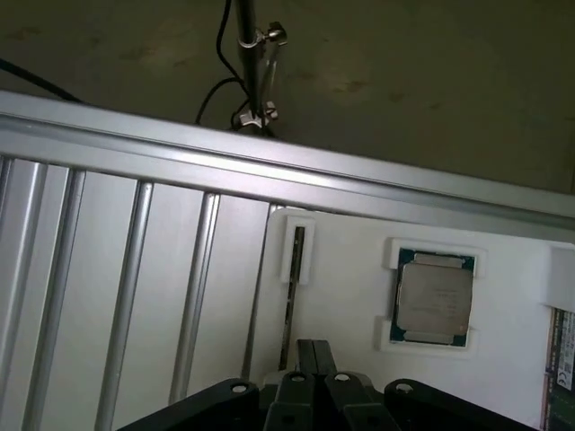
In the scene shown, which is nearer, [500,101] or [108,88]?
[108,88]

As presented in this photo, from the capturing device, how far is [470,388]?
21.1cm

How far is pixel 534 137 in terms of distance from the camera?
1.152 meters

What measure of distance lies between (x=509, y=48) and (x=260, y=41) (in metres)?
1.156

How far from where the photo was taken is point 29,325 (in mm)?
202

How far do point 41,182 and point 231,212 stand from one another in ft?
0.367

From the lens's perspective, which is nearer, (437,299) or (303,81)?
(437,299)

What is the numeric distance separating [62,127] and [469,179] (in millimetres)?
251

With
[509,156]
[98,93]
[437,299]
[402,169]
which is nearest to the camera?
[437,299]

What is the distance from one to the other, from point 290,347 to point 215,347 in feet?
0.148

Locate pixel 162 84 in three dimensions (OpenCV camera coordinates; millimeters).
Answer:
(-372, -402, 1049)

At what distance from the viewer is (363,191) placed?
0.727 feet

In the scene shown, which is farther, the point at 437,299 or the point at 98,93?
the point at 98,93

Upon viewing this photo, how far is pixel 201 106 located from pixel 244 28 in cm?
73.8

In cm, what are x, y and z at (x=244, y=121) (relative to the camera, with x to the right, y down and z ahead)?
(-8.1, -19.0, 68.3)

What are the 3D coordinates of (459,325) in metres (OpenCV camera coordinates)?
(0.098, 0.060, 0.199)

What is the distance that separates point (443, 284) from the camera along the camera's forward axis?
199mm

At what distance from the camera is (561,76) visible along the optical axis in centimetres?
118.0

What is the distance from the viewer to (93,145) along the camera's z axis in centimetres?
21.0

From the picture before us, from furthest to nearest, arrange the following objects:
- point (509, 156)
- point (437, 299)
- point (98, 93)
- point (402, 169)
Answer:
point (509, 156) → point (98, 93) → point (402, 169) → point (437, 299)

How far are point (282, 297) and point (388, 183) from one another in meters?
0.096

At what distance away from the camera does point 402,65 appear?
1.125 metres

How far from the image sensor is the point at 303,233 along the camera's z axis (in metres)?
0.185
